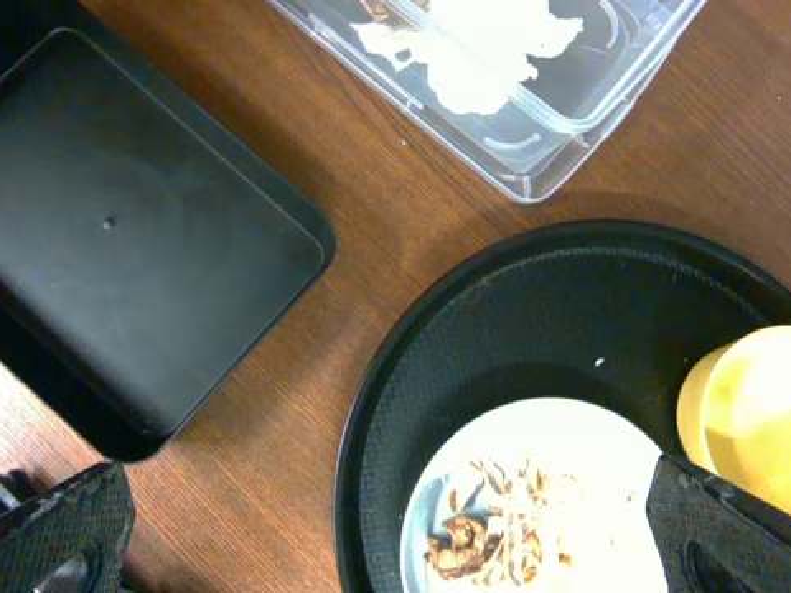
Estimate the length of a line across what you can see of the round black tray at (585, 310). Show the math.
Actual size ~ 30.9 cm
Edge pixels: (338, 471), (753, 267)
Size in the image = sqrt((753 - 338)**2 + (471 - 267)**2) = 462 px
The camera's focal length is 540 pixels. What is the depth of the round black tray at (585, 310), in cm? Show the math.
Distance from the camera = focal length * actual size / size in the image = 540 * 30.9 / 462 = 36.1 cm
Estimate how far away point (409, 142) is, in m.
0.375
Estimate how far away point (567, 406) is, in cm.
34.0
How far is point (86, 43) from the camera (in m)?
0.363
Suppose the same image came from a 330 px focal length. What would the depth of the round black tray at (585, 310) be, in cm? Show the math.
Distance from the camera = focal length * actual size / size in the image = 330 * 30.9 / 462 = 22.1 cm
